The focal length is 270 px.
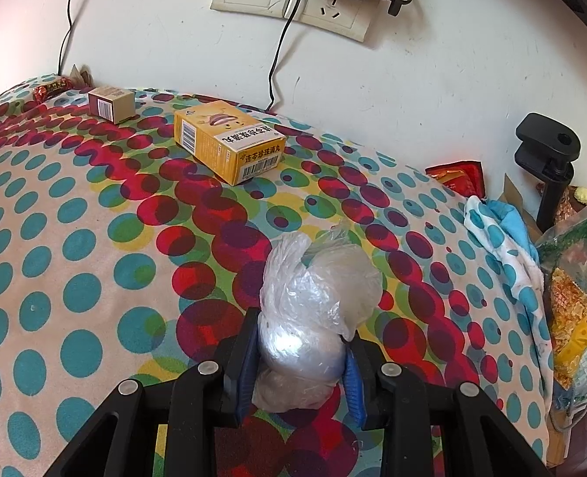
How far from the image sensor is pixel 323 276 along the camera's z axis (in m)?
0.097

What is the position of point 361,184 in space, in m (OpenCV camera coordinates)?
(0.062, -0.049, 0.237)

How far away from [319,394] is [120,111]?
28.8 centimetres

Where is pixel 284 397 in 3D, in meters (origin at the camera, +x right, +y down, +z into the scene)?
(-0.003, 0.060, 0.089)

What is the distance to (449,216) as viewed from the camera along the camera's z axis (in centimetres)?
25.2

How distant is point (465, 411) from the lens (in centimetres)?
5.0

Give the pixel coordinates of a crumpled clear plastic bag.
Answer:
(315,295)

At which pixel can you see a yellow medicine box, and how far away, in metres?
(228,146), 0.171 metres

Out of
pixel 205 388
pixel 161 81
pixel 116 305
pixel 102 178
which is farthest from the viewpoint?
pixel 161 81

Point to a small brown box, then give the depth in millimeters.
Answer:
[111, 103], 193 millimeters

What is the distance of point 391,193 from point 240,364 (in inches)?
8.55

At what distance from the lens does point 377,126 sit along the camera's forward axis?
280 millimetres

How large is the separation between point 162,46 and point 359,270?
1.123 ft

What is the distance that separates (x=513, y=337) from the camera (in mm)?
162

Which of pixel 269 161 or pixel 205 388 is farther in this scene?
pixel 269 161

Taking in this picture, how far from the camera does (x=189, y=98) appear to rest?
276 millimetres

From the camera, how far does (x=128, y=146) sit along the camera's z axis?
0.192m

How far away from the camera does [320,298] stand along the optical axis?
0.095m

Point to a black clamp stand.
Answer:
(547, 164)

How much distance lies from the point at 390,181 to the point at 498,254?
5.47 inches

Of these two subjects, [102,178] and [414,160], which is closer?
[102,178]
